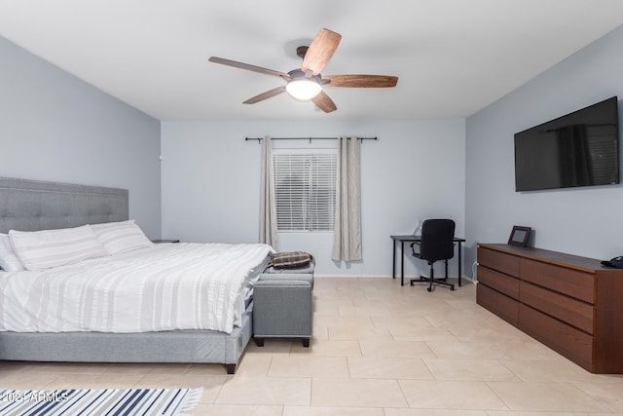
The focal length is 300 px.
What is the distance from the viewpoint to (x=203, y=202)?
16.5 feet

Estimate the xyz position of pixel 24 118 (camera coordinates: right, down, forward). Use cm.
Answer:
(-253, -79, 268)

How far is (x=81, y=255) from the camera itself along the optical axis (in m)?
2.67

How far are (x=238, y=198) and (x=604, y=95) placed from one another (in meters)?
4.46

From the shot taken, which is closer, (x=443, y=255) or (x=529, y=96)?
(x=529, y=96)

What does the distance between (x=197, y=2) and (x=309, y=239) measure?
11.7 ft

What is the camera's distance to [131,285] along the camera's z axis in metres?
2.07

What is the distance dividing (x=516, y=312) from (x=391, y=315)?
46.2 inches

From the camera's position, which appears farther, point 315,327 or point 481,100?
point 481,100

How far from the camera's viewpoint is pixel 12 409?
173cm

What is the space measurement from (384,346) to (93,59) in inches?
146

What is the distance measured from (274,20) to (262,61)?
706 millimetres

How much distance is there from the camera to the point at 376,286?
174 inches

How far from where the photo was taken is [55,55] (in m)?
2.78

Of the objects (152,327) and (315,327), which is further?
(315,327)

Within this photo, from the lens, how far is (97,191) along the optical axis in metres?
3.47

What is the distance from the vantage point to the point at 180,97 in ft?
12.8

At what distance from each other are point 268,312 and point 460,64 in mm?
2938

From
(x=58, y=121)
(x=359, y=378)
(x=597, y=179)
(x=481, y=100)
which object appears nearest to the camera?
(x=359, y=378)

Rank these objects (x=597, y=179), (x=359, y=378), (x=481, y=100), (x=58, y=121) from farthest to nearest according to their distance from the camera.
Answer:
(x=481, y=100), (x=58, y=121), (x=597, y=179), (x=359, y=378)

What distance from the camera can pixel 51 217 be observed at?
2.86 metres

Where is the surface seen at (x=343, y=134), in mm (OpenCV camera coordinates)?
(515, -1189, 4945)

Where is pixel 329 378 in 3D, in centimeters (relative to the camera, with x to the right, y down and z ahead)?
(12, 116, 206)
